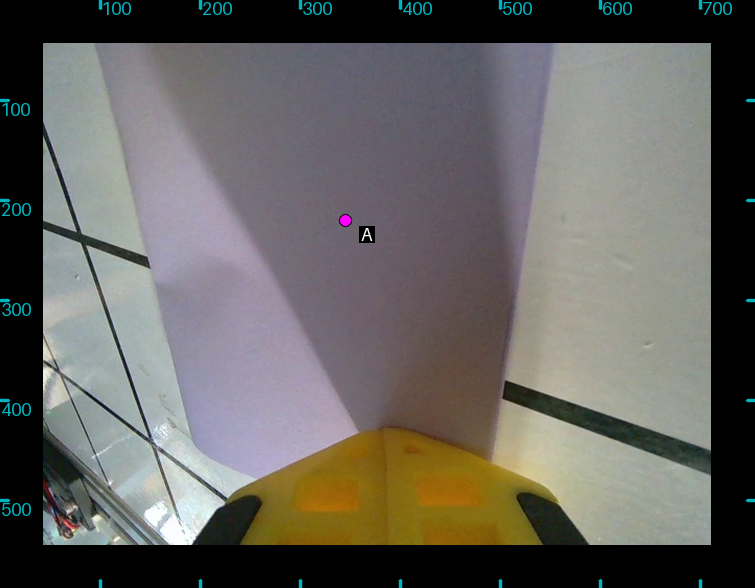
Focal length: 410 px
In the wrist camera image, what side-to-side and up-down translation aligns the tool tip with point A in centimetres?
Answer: 0.8 centimetres left / 5.1 centimetres up.
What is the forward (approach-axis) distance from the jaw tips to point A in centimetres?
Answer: 0.6 centimetres.
